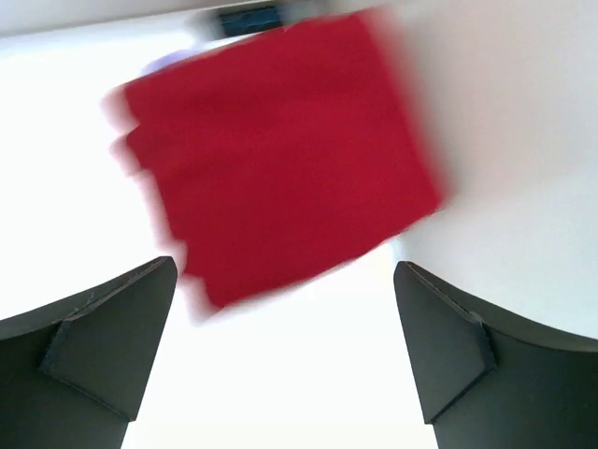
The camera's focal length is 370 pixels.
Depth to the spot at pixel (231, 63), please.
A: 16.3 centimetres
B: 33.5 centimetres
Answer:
B
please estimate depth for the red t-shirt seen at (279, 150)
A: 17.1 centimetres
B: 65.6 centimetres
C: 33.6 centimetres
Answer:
C
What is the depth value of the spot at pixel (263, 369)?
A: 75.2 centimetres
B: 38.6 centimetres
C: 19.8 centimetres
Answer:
B
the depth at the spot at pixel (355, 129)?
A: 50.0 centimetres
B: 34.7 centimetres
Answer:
B
